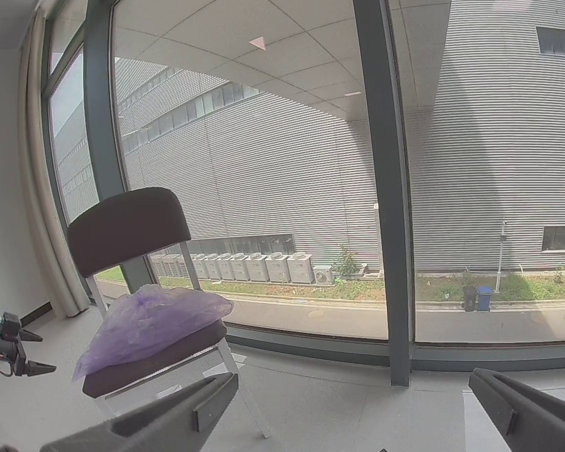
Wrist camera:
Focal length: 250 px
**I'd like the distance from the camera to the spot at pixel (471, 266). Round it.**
~0.62 m

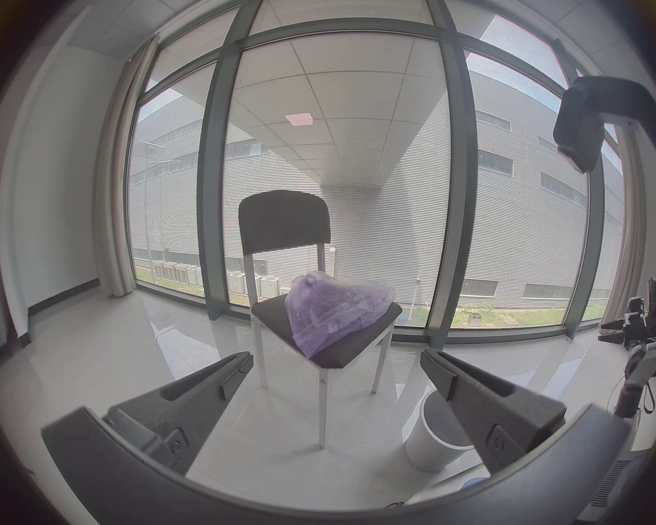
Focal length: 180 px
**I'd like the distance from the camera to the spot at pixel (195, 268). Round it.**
~1.30 m

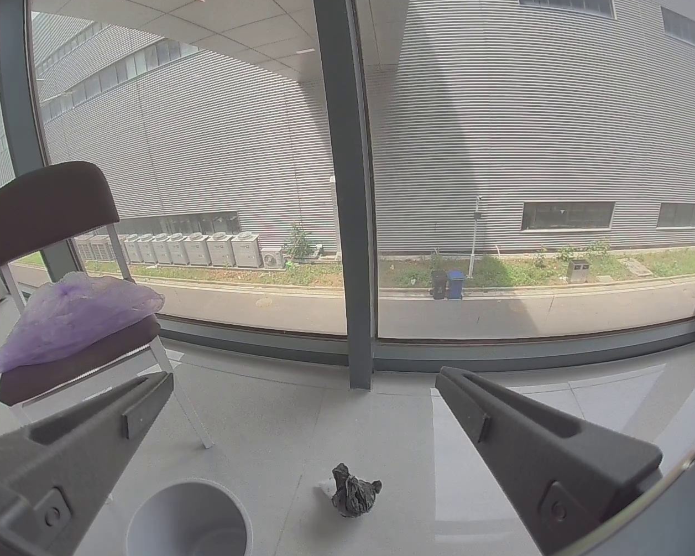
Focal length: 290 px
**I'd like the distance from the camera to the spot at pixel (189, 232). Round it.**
~0.90 m

